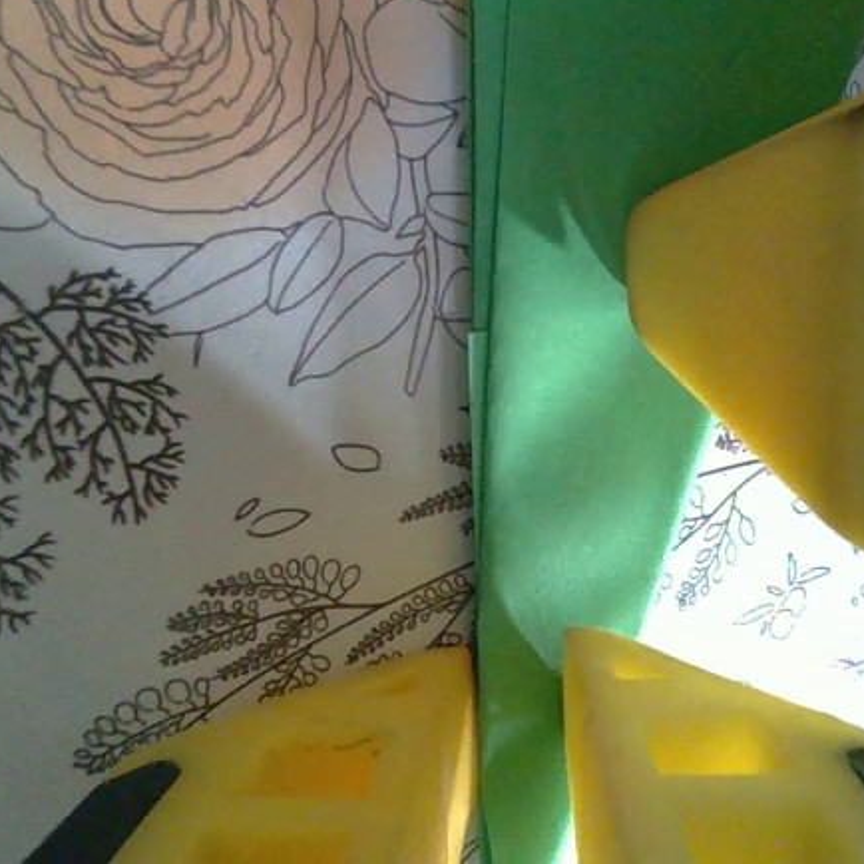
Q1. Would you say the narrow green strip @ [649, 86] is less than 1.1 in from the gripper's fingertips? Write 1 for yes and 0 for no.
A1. 0

